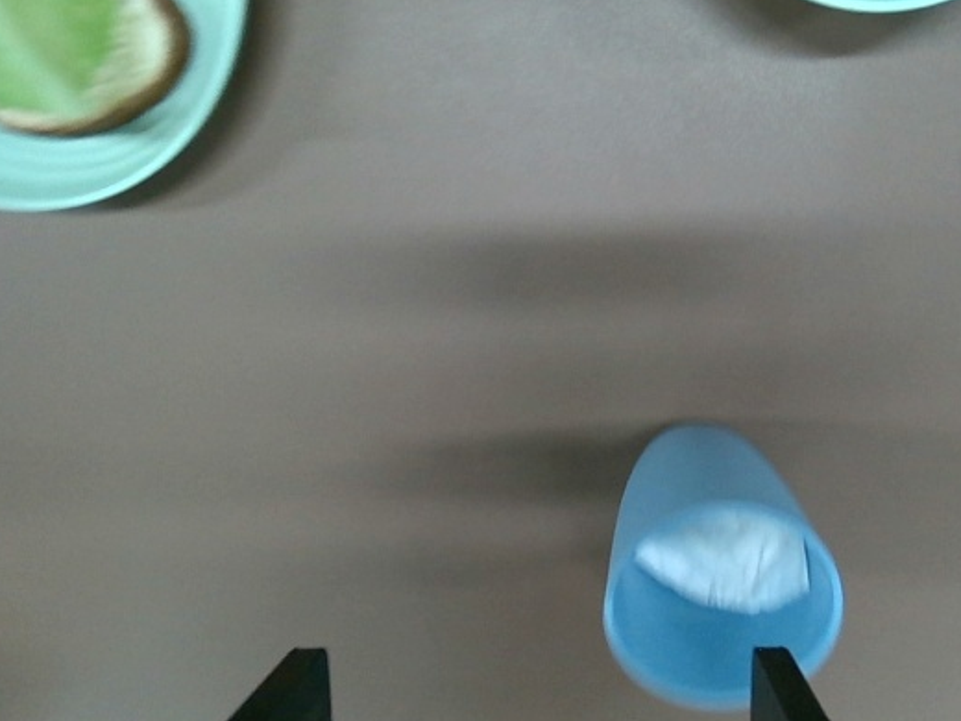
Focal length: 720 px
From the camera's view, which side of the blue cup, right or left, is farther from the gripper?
Right

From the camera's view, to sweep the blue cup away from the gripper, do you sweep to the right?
Yes

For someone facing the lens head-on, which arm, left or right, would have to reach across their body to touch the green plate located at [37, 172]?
Left

